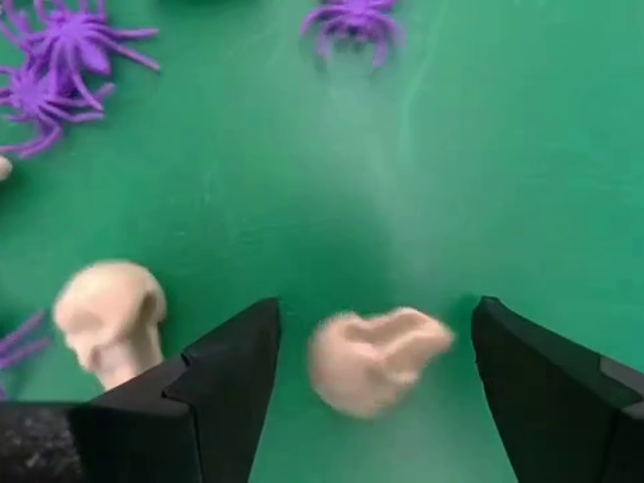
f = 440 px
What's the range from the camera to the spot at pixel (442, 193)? 113 mm.
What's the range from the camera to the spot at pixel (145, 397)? 61 mm.
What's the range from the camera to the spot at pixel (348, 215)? 112 mm.
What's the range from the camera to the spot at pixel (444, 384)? 111 mm.
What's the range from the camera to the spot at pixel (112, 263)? 100 mm.
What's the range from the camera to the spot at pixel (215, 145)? 111 mm.
